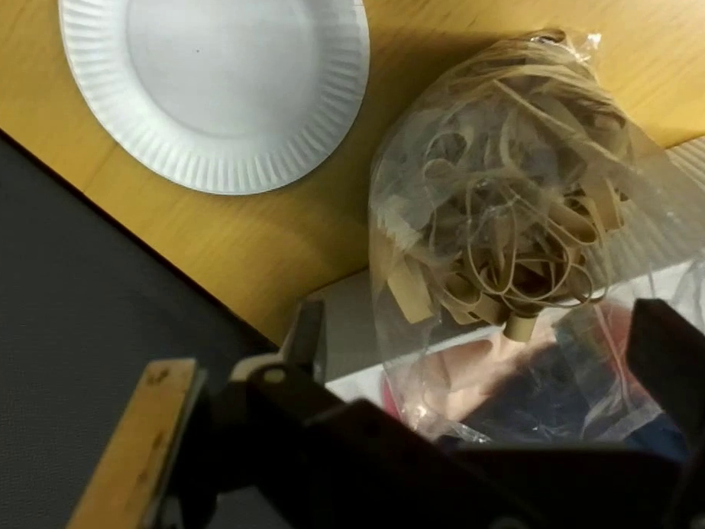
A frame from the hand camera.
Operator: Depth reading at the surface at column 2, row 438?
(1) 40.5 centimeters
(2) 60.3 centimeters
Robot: (1)
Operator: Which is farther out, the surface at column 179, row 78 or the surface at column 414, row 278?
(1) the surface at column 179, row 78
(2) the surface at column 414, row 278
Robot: (1)
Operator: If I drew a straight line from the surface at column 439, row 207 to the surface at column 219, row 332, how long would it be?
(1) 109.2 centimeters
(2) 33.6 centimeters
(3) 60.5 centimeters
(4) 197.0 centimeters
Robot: (2)
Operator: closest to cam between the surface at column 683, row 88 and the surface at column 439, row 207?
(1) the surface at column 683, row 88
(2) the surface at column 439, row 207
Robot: (2)
